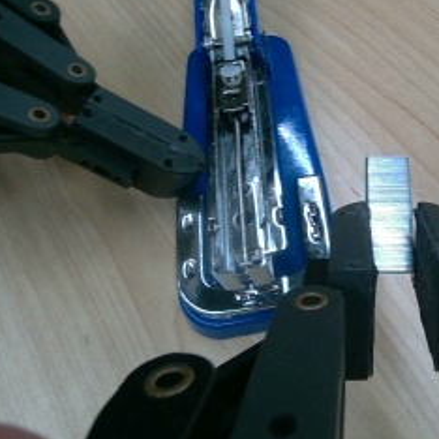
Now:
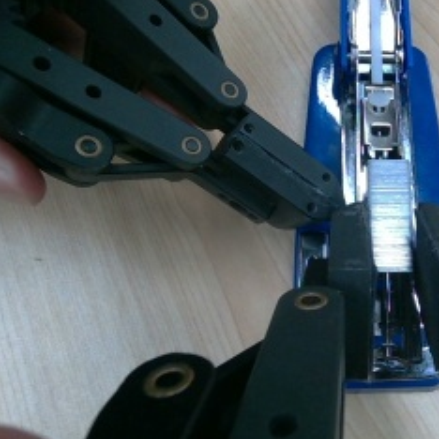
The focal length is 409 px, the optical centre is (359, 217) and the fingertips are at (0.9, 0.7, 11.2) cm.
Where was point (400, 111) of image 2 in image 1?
[251, 79]
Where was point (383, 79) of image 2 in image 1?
[236, 57]
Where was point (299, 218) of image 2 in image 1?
[163, 177]
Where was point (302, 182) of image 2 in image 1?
[158, 142]
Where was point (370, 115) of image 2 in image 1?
[224, 86]
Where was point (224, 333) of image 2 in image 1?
[120, 303]
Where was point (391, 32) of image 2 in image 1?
[241, 20]
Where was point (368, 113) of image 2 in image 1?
[222, 85]
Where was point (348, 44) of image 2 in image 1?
[201, 34]
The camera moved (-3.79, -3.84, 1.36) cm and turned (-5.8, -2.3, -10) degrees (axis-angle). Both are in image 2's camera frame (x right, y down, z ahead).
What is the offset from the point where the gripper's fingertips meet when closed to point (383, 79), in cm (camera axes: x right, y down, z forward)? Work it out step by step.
Same point in image 1: (236, 57)
Lens distortion: small
Corrected for the turn = (236, 57) rotated by (5.8, 2.3, 10) degrees = (282, -9)
Disparity in x = 282 − 383 = -101 px
Pixels from centre = 282 − 359 = -77 px
Depth = (focal length × move right − pixels from centre × move ahead) ÷ disparity = (409 × (-3.79) − (-77) × 1.36) ÷ (-101) = (-1550.11 − (-104.72)) ÷ (-101) = -1445.39 ÷ (-101) = 14.3 cm
Right of the camera = (x − centre x) × depth ÷ focal length = (383 − 359) × 14.3 ÷ 409 = 0.8 cm
Down from the camera = (y − centre y) × depth ÷ focal length = (79 − 217) × 14.3 ÷ 409 = -4.8 cm
From the fingertips = (right, down, depth) − fingertips = (0.8, -4.8, 14.3) − (0.9, 0.7, 11.2) = (-0.1, -5.5, 3.1) cm
If I closed now, would that point be between the fingertips? no
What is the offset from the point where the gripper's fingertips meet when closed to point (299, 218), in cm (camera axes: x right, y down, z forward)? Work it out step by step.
Same point in image 1: (163, 177)
Lens distortion: small
Corrected for the turn = (163, 177) rotated by (5.8, 2.3, 10) degrees = (193, 104)
Disparity in y = 104 − 218 = -114 px
Pixels from centre = 104 − 217 = -113 px
Depth = (focal length × move down − pixels from centre × move ahead) ÷ disparity = (409 × (-3.84) − (-113) × 1.36) ÷ (-114) = (-1570.56 − (-153.68)) ÷ (-114) = -1416.88 ÷ (-114) = 12.4 cm
Right of the camera = (x − centre x) × depth ÷ focal length = (299 − 359) × 12.4 ÷ 409 = -1.8 cm
Down from the camera = (y − centre y) × depth ÷ focal length = (218 − 217) × 12.4 ÷ 409 = 0.0 cm
From the fingertips = (right, down, depth) − fingertips = (-1.8, 0.0, 12.4) − (0.9, 0.7, 11.2) = (-2.7, -0.7, 1.2) cm
If I closed now, would that point be between the fingertips? maybe
